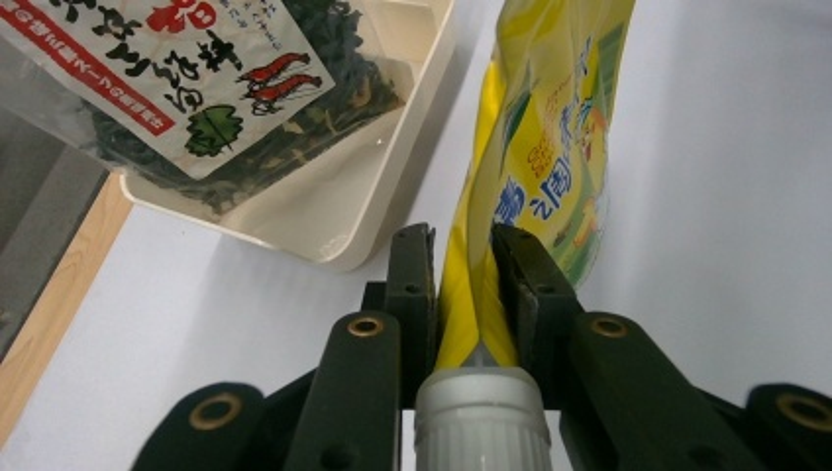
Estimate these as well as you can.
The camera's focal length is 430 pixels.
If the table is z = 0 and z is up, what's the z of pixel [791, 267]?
Around 0.0 cm.

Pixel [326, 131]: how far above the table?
Around 5.9 cm.

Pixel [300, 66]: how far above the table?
Around 10.8 cm.

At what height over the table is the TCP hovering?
Around 16.6 cm.

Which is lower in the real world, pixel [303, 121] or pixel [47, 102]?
Pixel [303, 121].

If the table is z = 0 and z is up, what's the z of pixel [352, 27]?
Around 10.6 cm.

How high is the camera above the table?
Around 27.5 cm.

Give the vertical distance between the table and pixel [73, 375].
Around 0.0 cm.

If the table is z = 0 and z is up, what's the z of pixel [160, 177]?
Around 9.7 cm.

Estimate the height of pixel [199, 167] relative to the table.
Around 9.1 cm.

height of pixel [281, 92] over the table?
Around 10.2 cm.

